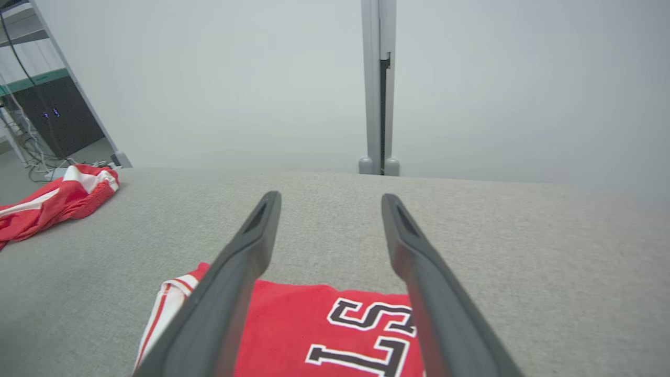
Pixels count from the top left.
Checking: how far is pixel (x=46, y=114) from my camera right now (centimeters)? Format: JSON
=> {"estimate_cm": 160.6}
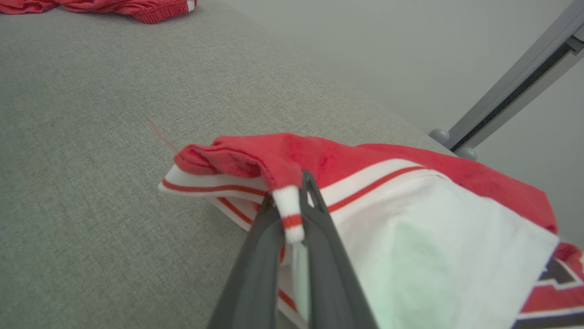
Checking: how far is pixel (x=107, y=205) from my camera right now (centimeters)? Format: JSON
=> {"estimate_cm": 14.7}
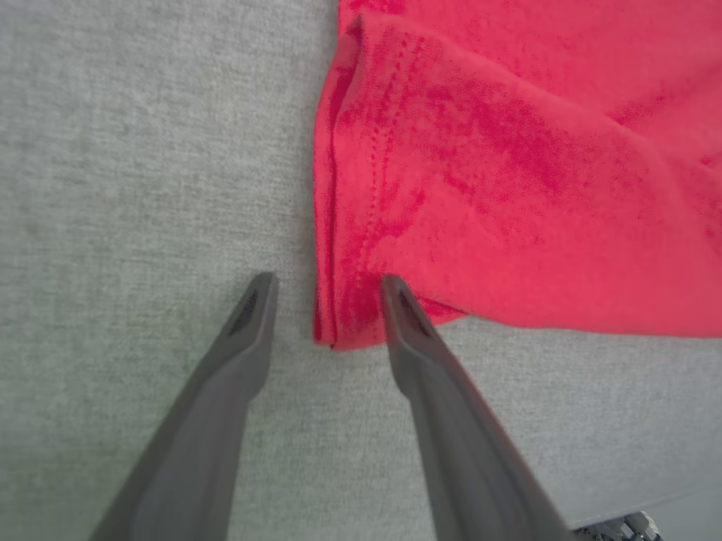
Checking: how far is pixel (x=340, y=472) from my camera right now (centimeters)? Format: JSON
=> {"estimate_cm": 11.6}
